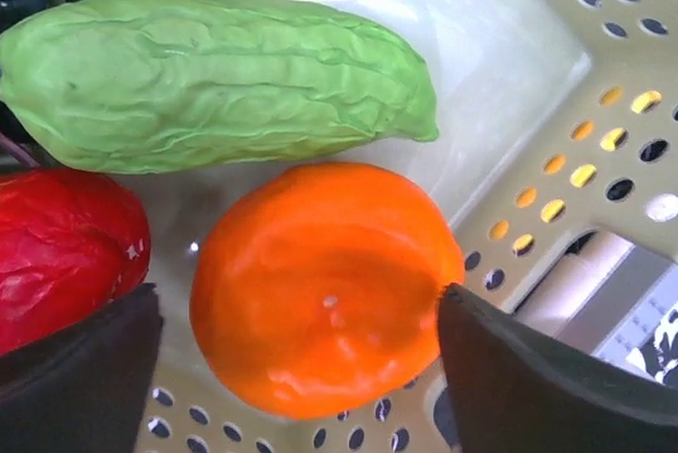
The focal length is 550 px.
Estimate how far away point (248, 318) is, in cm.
13.8
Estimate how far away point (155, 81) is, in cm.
11.8
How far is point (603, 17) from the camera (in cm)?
17.2
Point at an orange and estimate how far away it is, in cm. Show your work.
Pixel: (318, 282)
Edge pixels: (203, 353), (446, 225)
Size in the image = √((446 - 203)² + (353 - 225)²) = 275 px
Physical size ≈ 7.3 cm
Depth = focal length × physical size / size in the image = 550 × 7.3 / 275 = 14.6 cm
